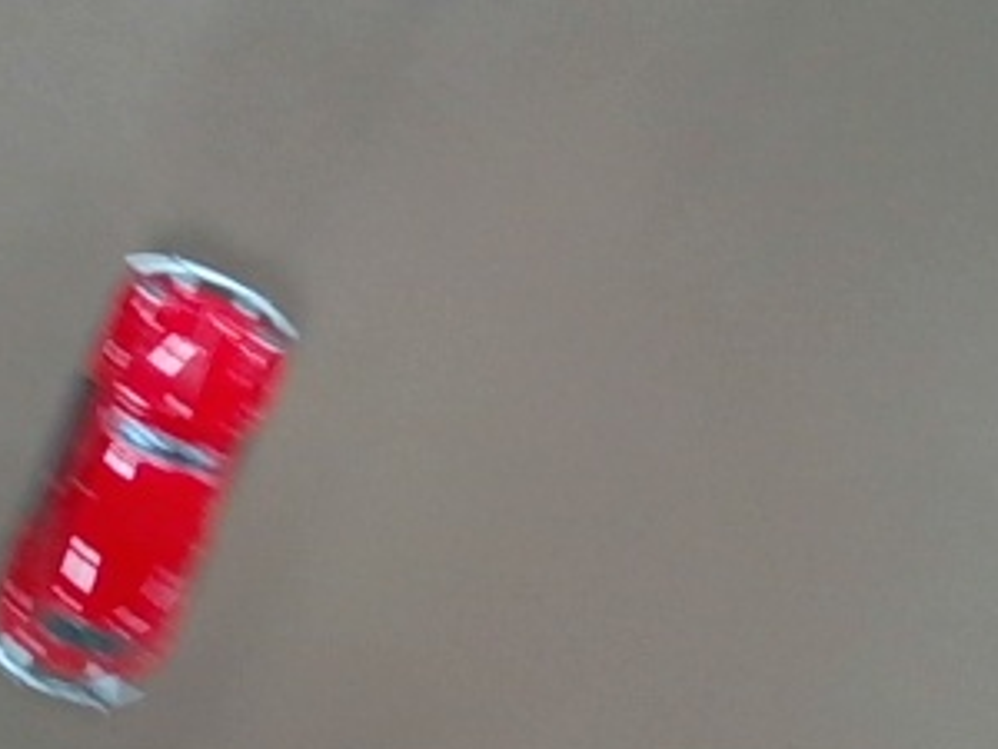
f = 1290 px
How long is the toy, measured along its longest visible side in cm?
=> roughly 12.0 centimeters
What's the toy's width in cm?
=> roughly 4.3 centimeters
